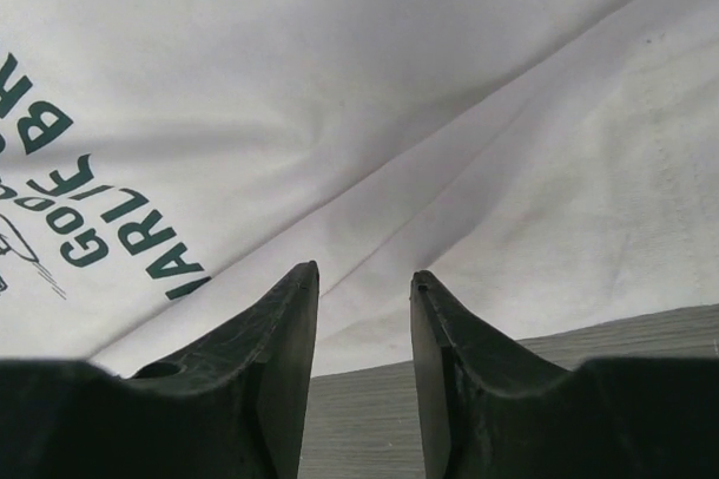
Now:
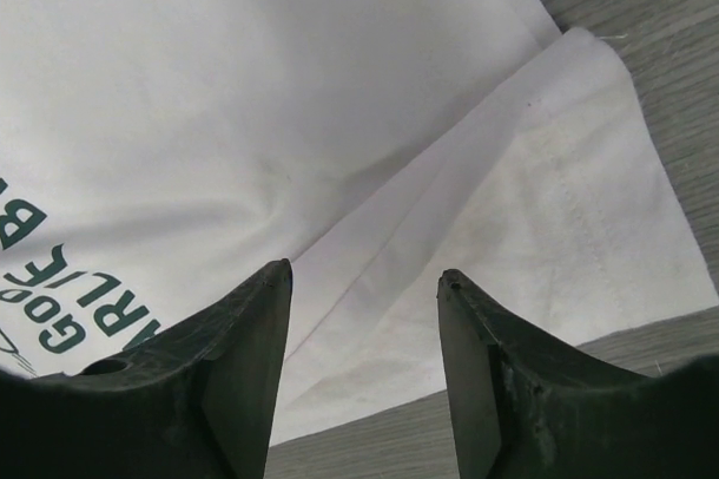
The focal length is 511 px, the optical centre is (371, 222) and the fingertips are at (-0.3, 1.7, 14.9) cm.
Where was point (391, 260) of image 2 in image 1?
[445, 210]
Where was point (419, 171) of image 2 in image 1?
[492, 110]
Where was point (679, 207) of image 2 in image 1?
out of view
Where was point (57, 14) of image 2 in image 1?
out of view
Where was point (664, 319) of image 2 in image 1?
out of view
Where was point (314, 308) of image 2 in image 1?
[354, 249]
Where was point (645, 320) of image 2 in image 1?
out of view
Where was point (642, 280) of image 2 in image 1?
out of view
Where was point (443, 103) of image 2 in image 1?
[535, 32]
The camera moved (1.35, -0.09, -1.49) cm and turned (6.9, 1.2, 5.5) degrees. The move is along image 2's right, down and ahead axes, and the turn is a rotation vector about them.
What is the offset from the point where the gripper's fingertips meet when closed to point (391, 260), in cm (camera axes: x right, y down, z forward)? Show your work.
Match in image 1: (445, 210)
Lens distortion: small
Without the rotation = (445, 210) rotated by (-6.9, -1.2, -5.5) degrees = (436, 265)
Shift in x = 436 - 391 = 45 px
Pixels from centre = 436 - 371 = 65 px
Depth = (focal length * move right - pixels from centre * move ahead) / shift = (511 * 1.35 - 65 * (-1.49)) / 45 = (689.85 - (-96.85)) / 45 = 786.7 / 45 = 17.5 cm
Right of the camera = (x - centre x) * depth / focal length = (391 - 371) * 17.5 / 511 = 0.7 cm
Down from the camera = (y - centre y) * depth / focal length = (260 - 222) * 17.5 / 511 = 1.3 cm
Offset = (right, down, depth) - fingertips = (0.7, 1.3, 17.5) - (-0.3, 1.7, 14.9) = (1.0, -0.4, 2.6) cm
Between the fingers? no
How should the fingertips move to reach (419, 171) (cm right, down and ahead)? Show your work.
Match in image 1: (492, 110)
Lens distortion: small
Without the rotation = (492, 110) rotated by (-6.9, -1.2, -5.5) degrees = (470, 163)
Shift in x = 470 - 419 = 51 px
Pixels from centre = 470 - 371 = 99 px
Depth = (focal length * move right - pixels from centre * move ahead) / shift = (511 * 1.35 - 99 * (-1.49)) / 51 = (689.85 - (-147.51)) / 51 = 837.36 / 51 = 16.4 cm
Right of the camera = (x - centre x) * depth / focal length = (419 - 371) * 16.4 / 511 = 1.5 cm
Down from the camera = (y - centre y) * depth / focal length = (171 - 222) * 16.4 / 511 = -1.6 cm
Offset = (right, down, depth) - fingertips = (1.5, -1.6, 16.4) - (-0.3, 1.7, 14.9) = (1.8, -3.3, 1.5) cm
Between the fingers? no
